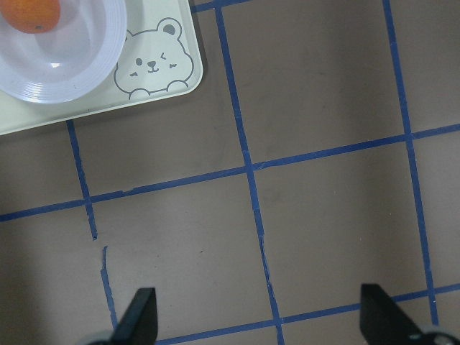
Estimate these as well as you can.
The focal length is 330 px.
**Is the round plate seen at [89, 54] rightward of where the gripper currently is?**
no

